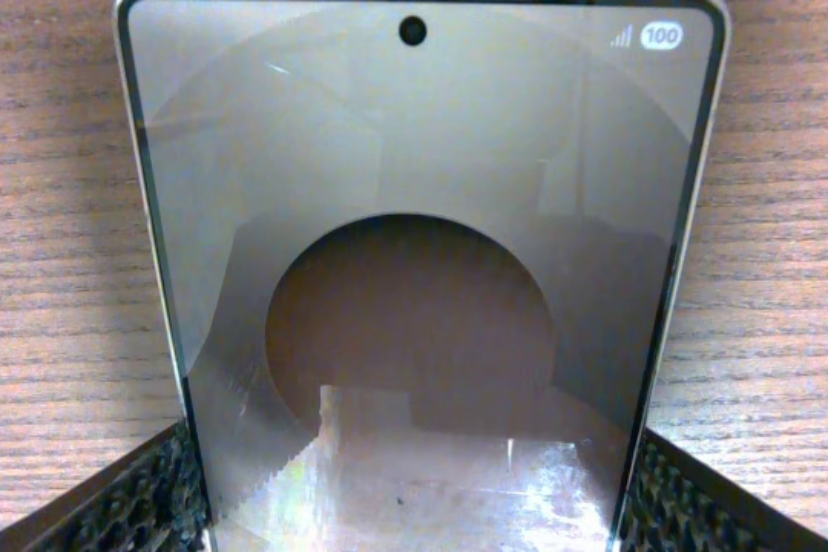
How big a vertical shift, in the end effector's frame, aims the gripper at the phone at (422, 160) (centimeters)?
up: 5.7
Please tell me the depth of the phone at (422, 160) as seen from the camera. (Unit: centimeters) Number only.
6.6
